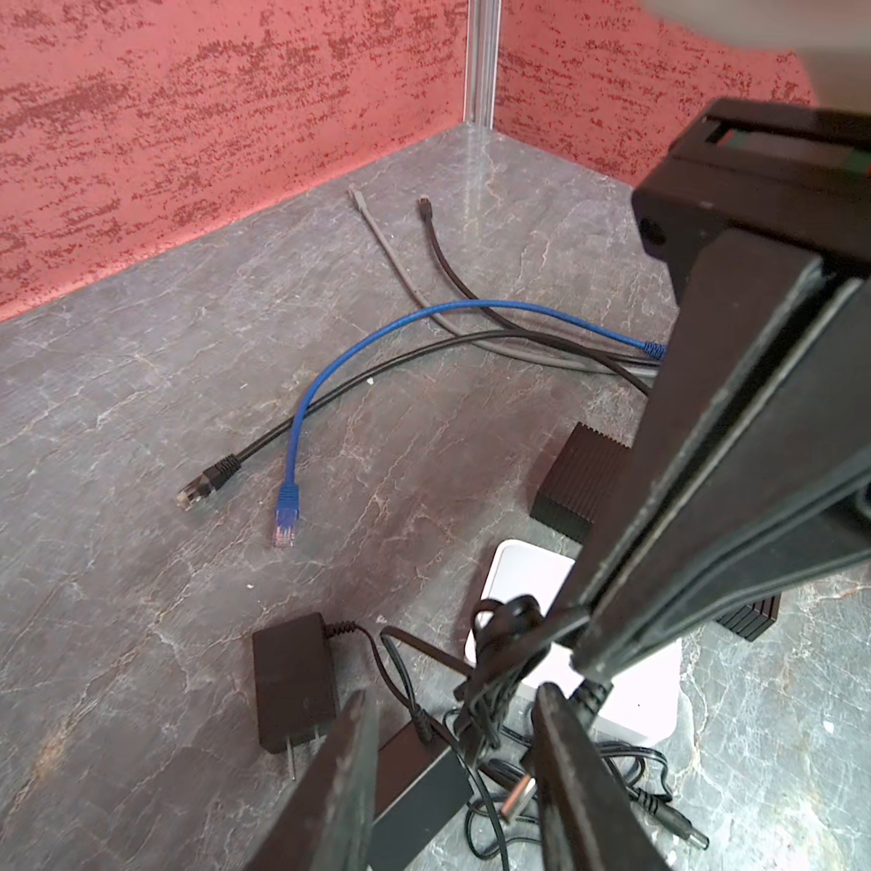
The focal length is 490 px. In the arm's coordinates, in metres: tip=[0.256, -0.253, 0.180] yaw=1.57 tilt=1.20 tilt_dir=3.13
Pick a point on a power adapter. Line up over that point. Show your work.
Power adapter: pixel (293, 663)
Spot straight below the gripper: (442, 821)
Error right in the picture ≈ -0.073 m
Error up in the picture ≈ 0.059 m
Picture right, in the arm's axes = (cos(yaw), sin(yaw)) = (cos(1.57), sin(1.57)) = (0.001, 1.000)
Picture up, in the arm's axes = (-sin(yaw), cos(yaw)) = (-1.000, 0.001)
Move = error right * picture right + error up * picture up = -0.073 * (0.001, 1.000) + 0.059 * (-1.000, 0.001) = (-0.059, -0.073) m
Target = tip + move = (0.256, -0.253) + (-0.059, -0.073) = (0.197, -0.326) m
Distance to move = sqrt((-0.059)^2 + (-0.073)^2) = 0.094 m
Lined up before moving (within 0.02 m)? 0.094 >= 0.02, so no
